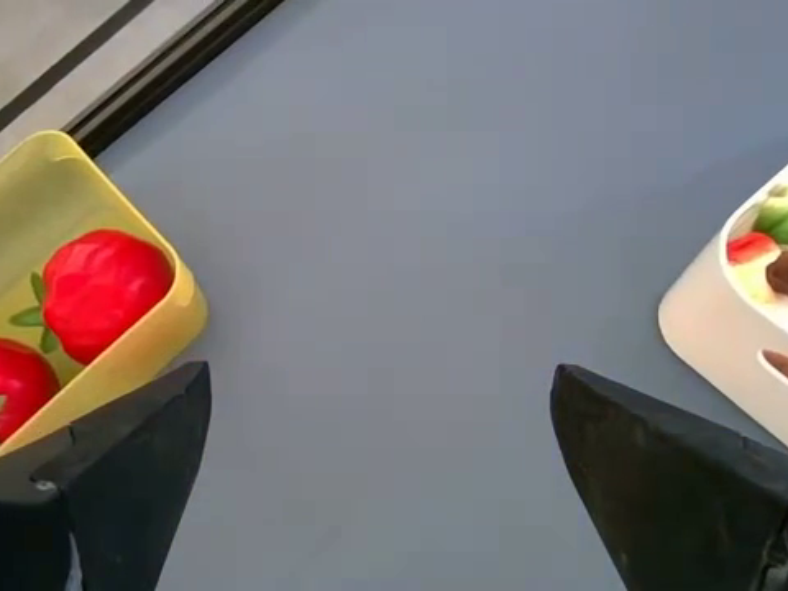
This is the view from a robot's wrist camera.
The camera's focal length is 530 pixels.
1. Is the white tray located at (x=721, y=329) less or more of a hazard to an arm working on the right side of the view than to one on the left?
more
2. Because of the white tray located at (x=721, y=329), which side of the frame is the safe lane, left or right?
left
